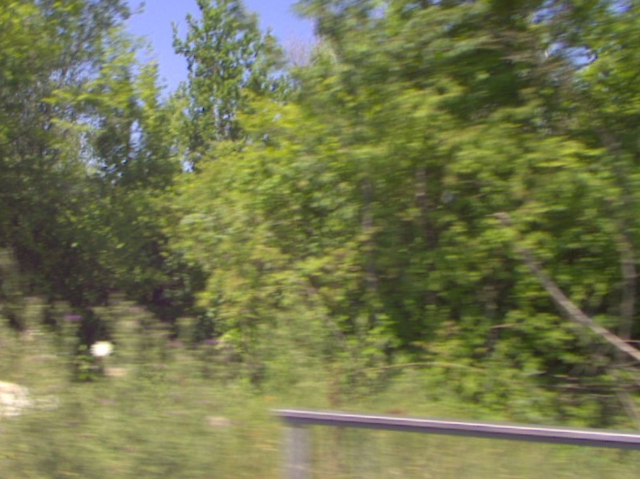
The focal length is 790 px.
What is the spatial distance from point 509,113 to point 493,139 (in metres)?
1.47

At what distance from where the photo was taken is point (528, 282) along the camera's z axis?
28.4 ft

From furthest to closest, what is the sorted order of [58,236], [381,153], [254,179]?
[58,236]
[254,179]
[381,153]

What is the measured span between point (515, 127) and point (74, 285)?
7335 mm

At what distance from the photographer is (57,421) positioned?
4258 mm

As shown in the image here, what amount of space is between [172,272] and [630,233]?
22.6 feet

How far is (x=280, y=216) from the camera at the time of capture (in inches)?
468

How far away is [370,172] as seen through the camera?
319 inches

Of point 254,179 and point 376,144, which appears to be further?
point 254,179

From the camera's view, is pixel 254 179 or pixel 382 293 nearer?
pixel 382 293

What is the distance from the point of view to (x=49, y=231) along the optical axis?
1273 cm

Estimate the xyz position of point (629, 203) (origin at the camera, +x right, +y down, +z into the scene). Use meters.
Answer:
(2.86, -0.30, 8.44)

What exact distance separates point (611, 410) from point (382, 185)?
3372 mm

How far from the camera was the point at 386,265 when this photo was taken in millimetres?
8781

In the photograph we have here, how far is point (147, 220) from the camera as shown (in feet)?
40.4

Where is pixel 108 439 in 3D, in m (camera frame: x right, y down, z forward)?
(-1.21, 1.11, 4.40)

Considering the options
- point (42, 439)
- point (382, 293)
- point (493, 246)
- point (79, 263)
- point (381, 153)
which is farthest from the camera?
point (79, 263)

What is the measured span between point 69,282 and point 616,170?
957 centimetres

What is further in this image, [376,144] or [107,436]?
[376,144]

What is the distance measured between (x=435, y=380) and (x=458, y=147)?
7.42 ft

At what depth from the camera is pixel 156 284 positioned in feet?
40.0

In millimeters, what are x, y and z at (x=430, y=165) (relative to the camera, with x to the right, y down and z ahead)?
(1143, -757, 9168)

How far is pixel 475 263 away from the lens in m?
8.78
